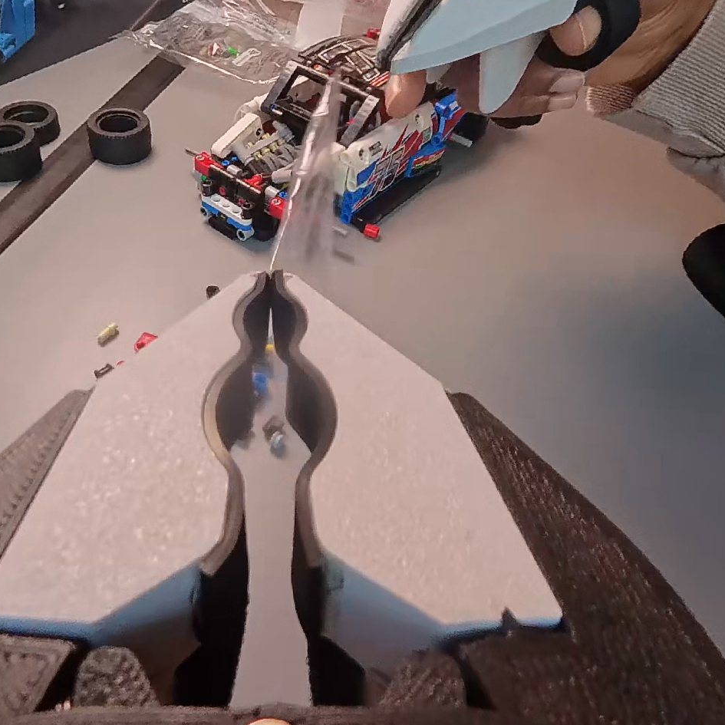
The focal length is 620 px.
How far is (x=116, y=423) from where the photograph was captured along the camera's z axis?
0.086 meters

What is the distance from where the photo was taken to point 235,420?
104 millimetres

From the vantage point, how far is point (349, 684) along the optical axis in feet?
0.740

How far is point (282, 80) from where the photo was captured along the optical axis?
393 millimetres

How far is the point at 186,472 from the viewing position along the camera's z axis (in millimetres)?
80

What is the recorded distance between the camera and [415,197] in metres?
0.434

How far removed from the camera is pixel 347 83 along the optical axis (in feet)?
1.257

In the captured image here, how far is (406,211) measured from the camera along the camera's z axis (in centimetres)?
42.0

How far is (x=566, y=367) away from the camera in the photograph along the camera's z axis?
35.0cm
